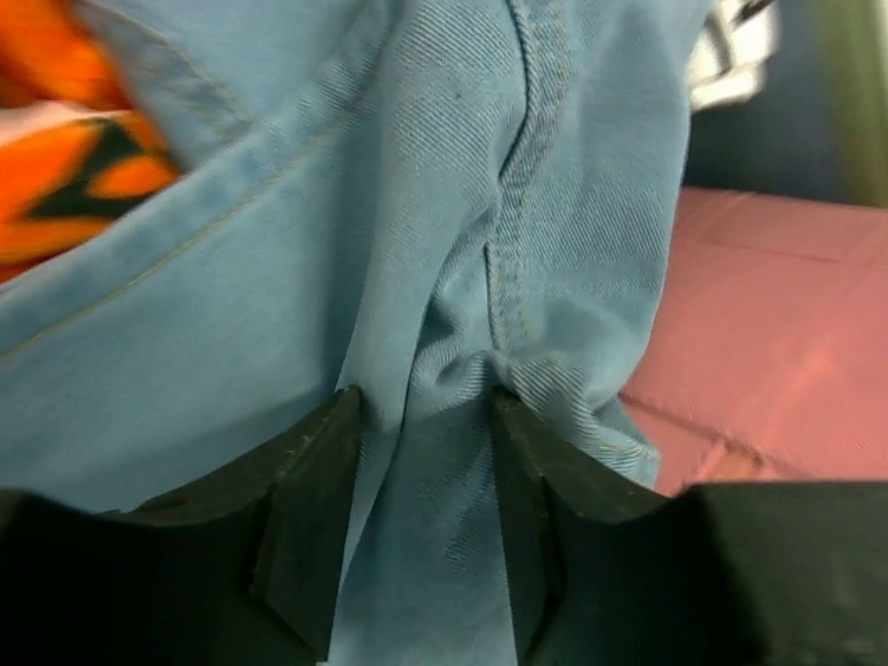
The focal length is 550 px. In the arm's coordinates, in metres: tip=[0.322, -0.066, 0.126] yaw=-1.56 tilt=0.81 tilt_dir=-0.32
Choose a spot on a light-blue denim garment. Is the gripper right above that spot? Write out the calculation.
Light-blue denim garment: at (458, 208)
Spot straight below the gripper: (424, 401)
Error right in the picture ≈ 0.003 m
Error up in the picture ≈ 0.050 m
Picture right, in the arm's axes = (cos(yaw), sin(yaw)) = (cos(-1.56), sin(-1.56)) = (0.011, -1.000)
Picture up, in the arm's axes = (-sin(yaw), cos(yaw)) = (1.000, 0.011)
Move = error right × picture right + error up × picture up = 0.003 × (0.011, -1.000) + 0.050 × (1.000, 0.011) = (0.050, -0.002) m
New position = tip + move = (0.322, -0.066) + (0.050, -0.002) = (0.372, -0.068) m
Distance to move = √(0.050² + (-0.002)²) = 0.050 m
Lined up (within 0.02 m)? 0.050 ≥ 0.02, so no
